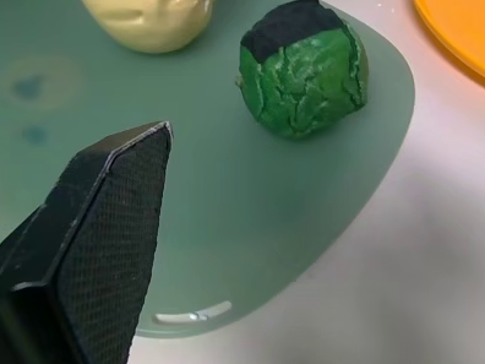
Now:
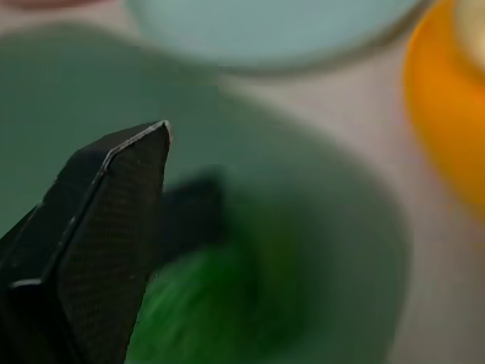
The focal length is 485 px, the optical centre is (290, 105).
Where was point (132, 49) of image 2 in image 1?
out of view
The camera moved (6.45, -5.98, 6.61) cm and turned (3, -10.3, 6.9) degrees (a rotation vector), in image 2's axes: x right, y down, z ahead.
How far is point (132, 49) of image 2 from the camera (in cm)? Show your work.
Match in image 1: out of view, so can't triangulate
Depth ~ 28.8 cm
